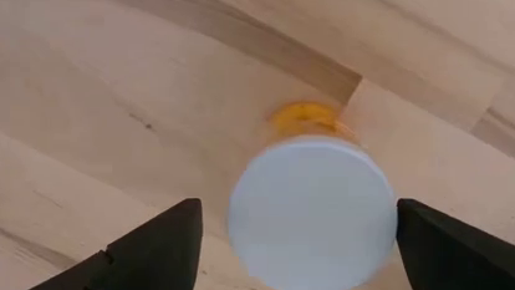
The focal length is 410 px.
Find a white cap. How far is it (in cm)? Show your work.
Pixel: (312, 214)
Edges: (229, 215), (396, 215)
Apparent span = 396 − 229 = 167 px
True span ≈ 4.2 cm
Distance from the camera = focal length × true span ÷ apparent span = 410 × 4.2 ÷ 167 = 10.3 cm
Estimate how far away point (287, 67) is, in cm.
16.1
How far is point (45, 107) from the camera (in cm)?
17.2
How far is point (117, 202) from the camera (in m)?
0.184
